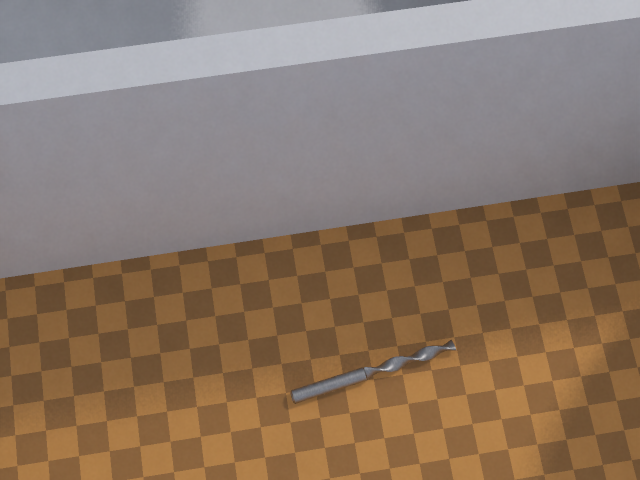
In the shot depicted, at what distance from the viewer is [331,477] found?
0.322 meters

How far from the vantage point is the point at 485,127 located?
0.945ft

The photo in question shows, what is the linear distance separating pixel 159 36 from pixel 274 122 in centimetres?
12.3

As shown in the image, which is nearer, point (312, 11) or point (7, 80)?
point (7, 80)

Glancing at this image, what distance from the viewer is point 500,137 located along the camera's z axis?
29.7cm

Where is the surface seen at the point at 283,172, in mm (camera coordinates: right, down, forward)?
(-11, -20, 294)

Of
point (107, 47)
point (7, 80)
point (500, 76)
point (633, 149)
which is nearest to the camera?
point (7, 80)

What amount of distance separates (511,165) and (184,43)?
0.127m

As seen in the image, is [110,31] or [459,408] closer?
[459,408]

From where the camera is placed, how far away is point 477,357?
1.102ft

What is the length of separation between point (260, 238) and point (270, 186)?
1.83 inches

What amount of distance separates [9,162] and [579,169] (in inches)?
7.15

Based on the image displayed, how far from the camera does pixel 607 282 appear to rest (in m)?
0.345

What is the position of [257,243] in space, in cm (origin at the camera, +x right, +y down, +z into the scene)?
(-2.1, 0.1, 34.6)

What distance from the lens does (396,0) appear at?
1.230 ft

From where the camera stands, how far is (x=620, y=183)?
356mm

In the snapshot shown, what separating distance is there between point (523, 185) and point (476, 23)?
11.1cm

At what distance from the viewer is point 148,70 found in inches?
9.16

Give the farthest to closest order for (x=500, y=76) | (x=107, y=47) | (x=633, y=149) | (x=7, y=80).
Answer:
(x=107, y=47) → (x=633, y=149) → (x=500, y=76) → (x=7, y=80)

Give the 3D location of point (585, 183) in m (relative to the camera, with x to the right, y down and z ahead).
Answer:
(0.091, -0.019, 0.349)

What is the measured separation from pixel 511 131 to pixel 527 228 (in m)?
0.065

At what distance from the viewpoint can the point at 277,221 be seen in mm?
333
